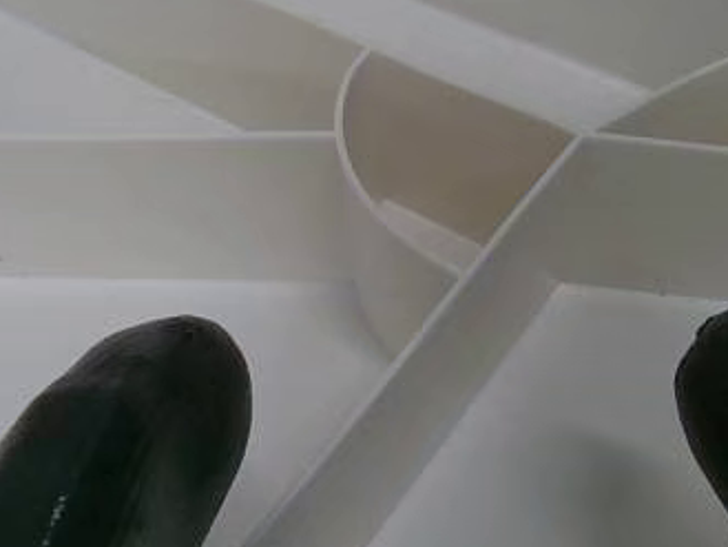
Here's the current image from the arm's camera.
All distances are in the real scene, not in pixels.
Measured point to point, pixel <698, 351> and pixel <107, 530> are 63 mm apart.
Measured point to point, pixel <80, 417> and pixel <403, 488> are 67 mm apart.
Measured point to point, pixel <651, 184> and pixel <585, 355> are 26 mm apart.
